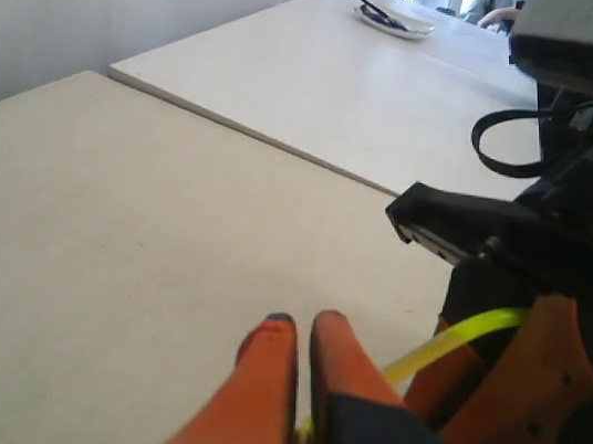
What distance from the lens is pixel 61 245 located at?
20.05 inches

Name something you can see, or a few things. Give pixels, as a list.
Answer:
- stick (451, 342)

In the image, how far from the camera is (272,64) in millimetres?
975

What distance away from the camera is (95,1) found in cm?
85.0

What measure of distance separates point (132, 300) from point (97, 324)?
3.7 cm

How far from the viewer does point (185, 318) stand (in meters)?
0.479

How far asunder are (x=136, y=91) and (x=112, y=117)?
0.093 meters

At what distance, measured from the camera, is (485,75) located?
1249 millimetres

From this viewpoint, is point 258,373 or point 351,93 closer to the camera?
point 258,373

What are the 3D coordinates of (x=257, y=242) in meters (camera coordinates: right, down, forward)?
(-0.042, 0.022, 0.580)

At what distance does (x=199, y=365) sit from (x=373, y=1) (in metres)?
1.307

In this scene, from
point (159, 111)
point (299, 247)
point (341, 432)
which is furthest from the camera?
point (159, 111)

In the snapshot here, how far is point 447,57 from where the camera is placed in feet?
4.221

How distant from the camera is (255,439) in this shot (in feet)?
0.235

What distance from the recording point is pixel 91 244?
0.519 m

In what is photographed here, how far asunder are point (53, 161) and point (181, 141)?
159 millimetres

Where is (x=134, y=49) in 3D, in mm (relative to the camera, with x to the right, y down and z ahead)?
(-292, -312, 983)

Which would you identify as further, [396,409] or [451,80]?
[451,80]
